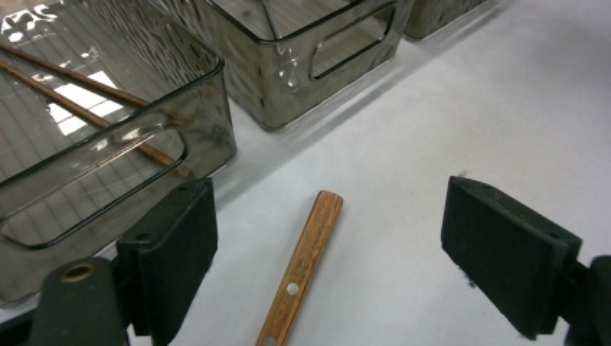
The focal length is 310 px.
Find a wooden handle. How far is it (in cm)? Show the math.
Position in the image: (301, 263)
Opposite edges: (288, 266), (313, 277)
Size in pixels = √((313 − 288)² + (277 − 266)²) = 27 px
Physical size ≈ 1.5 cm
Distance = focal length × physical size / size in pixels = 310 × 1.5 / 27 = 17.2 cm
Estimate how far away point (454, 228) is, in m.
0.09
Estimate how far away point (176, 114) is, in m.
0.15
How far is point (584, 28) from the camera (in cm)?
32.7
